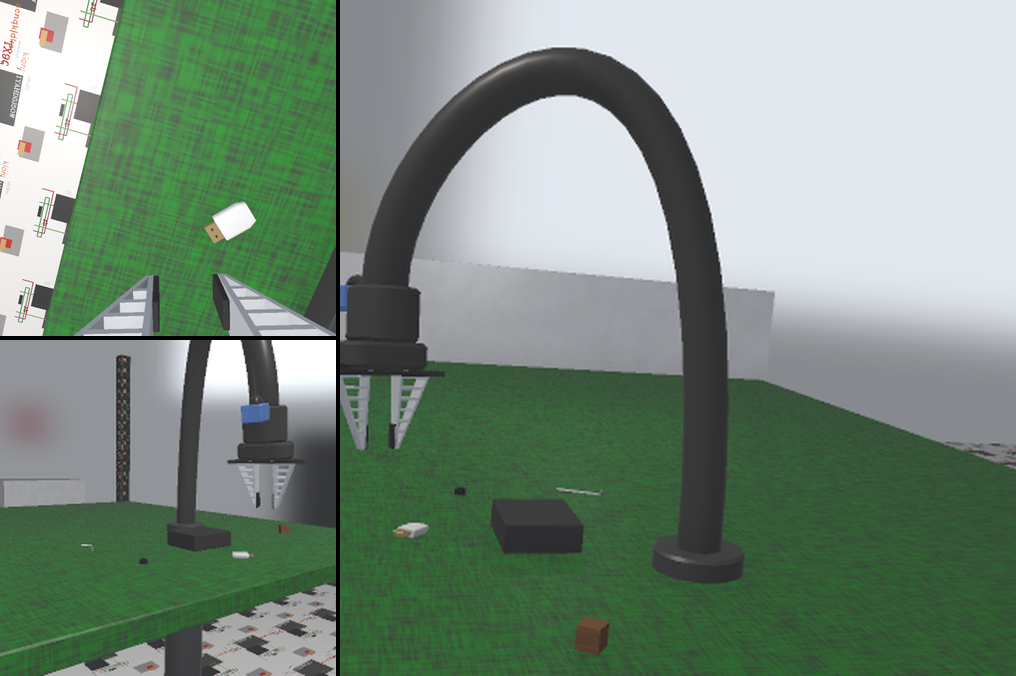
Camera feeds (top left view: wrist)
Operator: Say the depth of the spot at pixel (245,75). (Unit: mm) Leave out the unit.
Robot: 201
Operator: what's the real distance the plug @ (230,222) to the spot at pixel (311,243)
(Unit: mm) Leave out the unit.
Robot: 67
Operator: What depth does the camera see the plug @ (230,222) at? (Unit: mm) Leave out the unit.
Robot: 213
Operator: How far off is the spot at pixel (328,284) from whoever took this picture? (Unit: mm) Leave out the unit.
Robot: 222
Operator: The spot at pixel (250,4) — depth? (Unit: mm) Leave out the unit.
Robot: 192
Operator: Please tell me the depth of the spot at pixel (76,285) as seen from the camera. (Unit: mm) Leave out the unit.
Robot: 230
Operator: Quick check: how far is the spot at pixel (76,285) from the spot at pixel (328,284)? (Unit: mm) Leave out the unit.
Robot: 188
